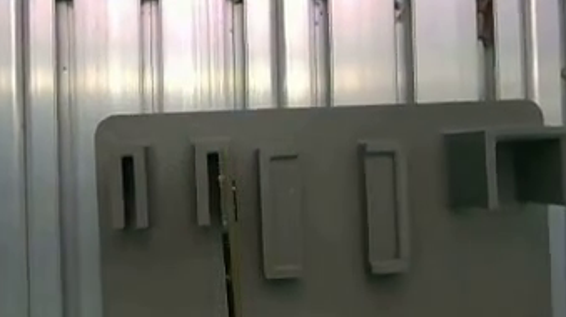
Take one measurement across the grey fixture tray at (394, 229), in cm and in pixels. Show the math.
True size ≈ 20.5 cm
Edge pixels: (105, 312), (550, 297)
Size in the image = √((550 - 105)² + (312 - 297)²) = 445 px
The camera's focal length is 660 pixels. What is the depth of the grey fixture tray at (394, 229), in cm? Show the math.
Distance from the camera = focal length · true size / size in the image = 660 · 20.5 / 445 = 30.4 cm
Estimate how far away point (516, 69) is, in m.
0.313
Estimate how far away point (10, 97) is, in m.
0.309
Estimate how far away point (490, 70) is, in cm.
31.7
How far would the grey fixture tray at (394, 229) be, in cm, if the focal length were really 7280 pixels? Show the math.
Distance from the camera = focal length · true size / size in the image = 7280 · 20.5 / 445 = 335.4 cm
